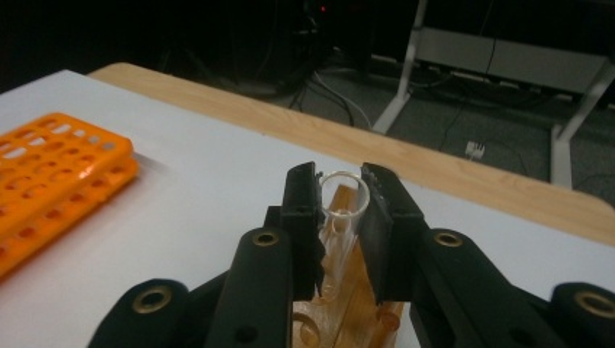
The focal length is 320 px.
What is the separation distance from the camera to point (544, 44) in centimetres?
152.8

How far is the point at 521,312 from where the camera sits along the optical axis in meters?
0.049

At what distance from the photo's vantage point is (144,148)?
37.9 centimetres

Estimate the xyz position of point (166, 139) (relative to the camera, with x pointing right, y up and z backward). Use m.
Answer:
(-0.176, 0.042, -0.392)

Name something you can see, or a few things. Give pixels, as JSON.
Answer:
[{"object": "clear glass test tube", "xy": [335, 239]}]

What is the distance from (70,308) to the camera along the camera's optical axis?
0.236m

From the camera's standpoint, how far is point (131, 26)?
134.1 centimetres

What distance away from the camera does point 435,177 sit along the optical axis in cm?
37.9

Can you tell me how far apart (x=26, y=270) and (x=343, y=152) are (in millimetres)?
335

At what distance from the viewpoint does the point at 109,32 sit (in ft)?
4.103

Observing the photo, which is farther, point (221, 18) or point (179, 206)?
point (221, 18)

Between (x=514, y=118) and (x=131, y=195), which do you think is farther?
(x=514, y=118)

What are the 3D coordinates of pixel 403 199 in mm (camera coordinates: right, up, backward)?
(25, -7, -81)

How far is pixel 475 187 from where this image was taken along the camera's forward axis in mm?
366

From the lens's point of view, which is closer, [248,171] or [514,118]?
[248,171]

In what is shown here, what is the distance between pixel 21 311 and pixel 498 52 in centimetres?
164.4

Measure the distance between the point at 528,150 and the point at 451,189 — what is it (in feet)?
4.426

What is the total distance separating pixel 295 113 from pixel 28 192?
0.324 m
